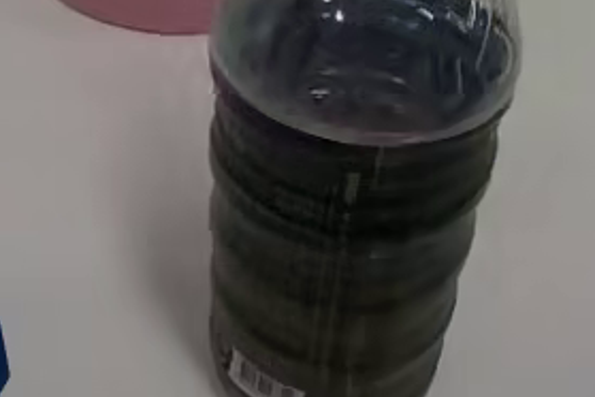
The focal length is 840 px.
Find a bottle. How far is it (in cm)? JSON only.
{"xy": [363, 73], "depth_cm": 15.7}
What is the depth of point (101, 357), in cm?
25.2
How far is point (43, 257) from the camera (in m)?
0.282
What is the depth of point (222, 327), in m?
0.227
